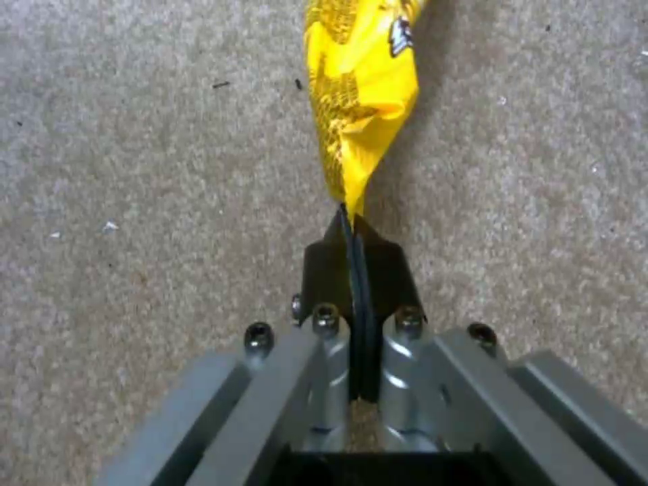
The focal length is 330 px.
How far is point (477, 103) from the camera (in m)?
0.163
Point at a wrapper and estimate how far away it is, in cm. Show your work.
Location: (357, 88)
Edges: (312, 110), (412, 110)
Apparent span = 412 - 312 = 100 px
Physical span ~ 3.9 cm
Depth = focal length * physical span / apparent span = 330 * 3.9 / 100 = 12.9 cm
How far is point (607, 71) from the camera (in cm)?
17.2
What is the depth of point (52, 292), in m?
0.129
